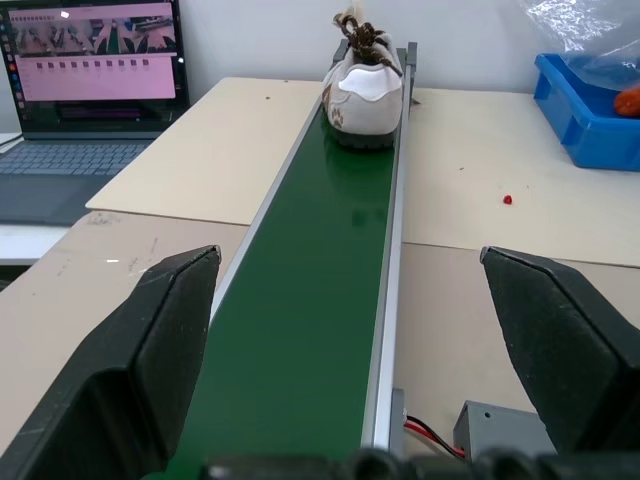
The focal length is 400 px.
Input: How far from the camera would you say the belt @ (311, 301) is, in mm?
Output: Looks like 203mm.
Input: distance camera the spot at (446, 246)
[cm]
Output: Roughly 34.4cm from the viewpoint.
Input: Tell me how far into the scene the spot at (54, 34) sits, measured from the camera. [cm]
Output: 66.4cm or so.
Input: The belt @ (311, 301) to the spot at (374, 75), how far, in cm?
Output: Around 20.0cm, point to point.
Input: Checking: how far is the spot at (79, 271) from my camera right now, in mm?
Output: 321mm, roughly.
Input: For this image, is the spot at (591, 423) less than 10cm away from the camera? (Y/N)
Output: Y
